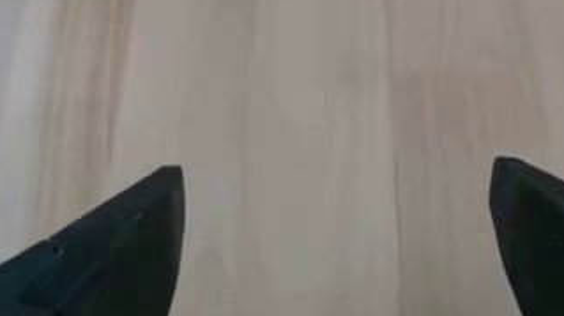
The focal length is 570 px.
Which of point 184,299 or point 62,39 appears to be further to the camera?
point 62,39

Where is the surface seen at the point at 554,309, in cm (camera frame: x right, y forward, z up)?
(4.1, 8.9, -2.3)

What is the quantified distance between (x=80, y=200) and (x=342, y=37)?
4.01 inches

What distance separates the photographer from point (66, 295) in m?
0.062

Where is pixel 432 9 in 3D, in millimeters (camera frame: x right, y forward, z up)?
(51, 190, 50)

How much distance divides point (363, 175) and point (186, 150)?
0.189 feet

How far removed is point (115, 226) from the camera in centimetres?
7.9

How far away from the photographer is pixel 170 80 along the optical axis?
19.8 cm

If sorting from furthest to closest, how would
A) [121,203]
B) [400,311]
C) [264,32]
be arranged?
[264,32] > [400,311] > [121,203]

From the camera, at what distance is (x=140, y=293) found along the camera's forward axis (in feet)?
0.269

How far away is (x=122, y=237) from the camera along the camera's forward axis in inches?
3.00

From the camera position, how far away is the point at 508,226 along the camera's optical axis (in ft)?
0.328

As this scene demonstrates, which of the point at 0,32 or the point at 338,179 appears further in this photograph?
the point at 0,32

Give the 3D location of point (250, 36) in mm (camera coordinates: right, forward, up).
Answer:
(-11, 198, 43)

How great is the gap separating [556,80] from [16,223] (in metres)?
0.177

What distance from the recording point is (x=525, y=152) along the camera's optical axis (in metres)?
0.166

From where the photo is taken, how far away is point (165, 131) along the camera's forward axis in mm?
192

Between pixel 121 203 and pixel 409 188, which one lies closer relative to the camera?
pixel 121 203

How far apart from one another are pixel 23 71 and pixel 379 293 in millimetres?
149

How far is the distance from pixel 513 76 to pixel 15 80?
17.4 centimetres

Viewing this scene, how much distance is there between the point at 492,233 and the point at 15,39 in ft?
0.596

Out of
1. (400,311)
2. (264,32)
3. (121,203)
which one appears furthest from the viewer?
(264,32)

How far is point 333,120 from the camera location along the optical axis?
0.598ft
